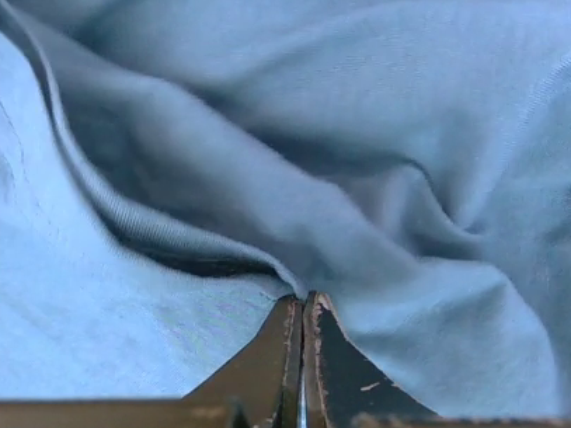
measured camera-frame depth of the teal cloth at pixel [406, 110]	0.147m.
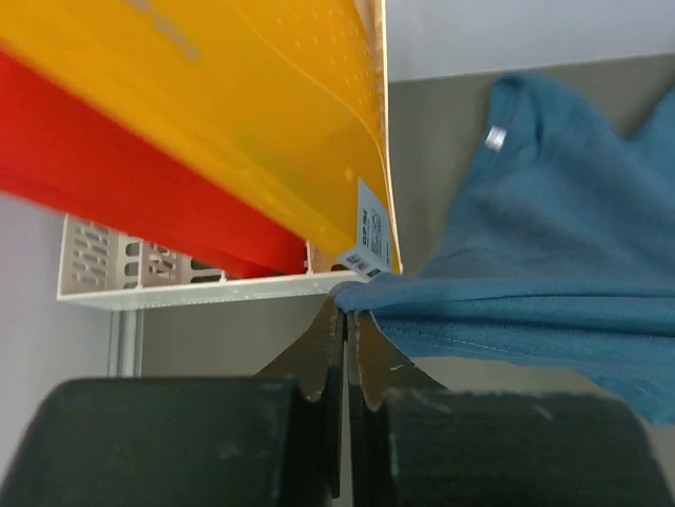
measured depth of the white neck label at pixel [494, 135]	0.465m.
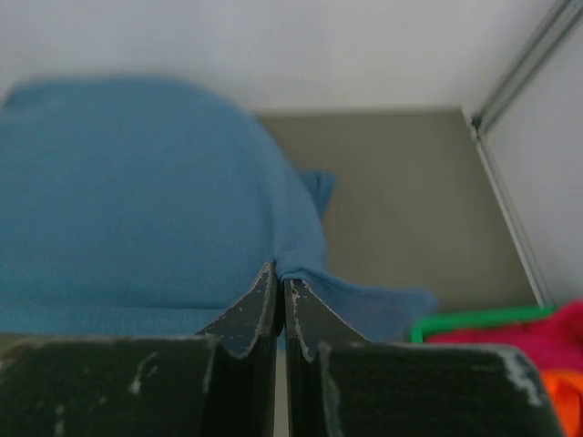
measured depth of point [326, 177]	0.508m.
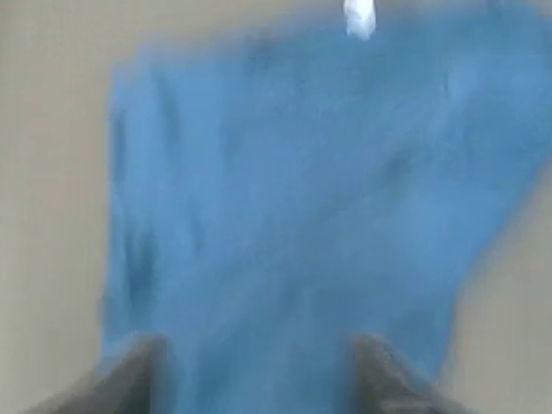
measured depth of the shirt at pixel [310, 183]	0.444m.
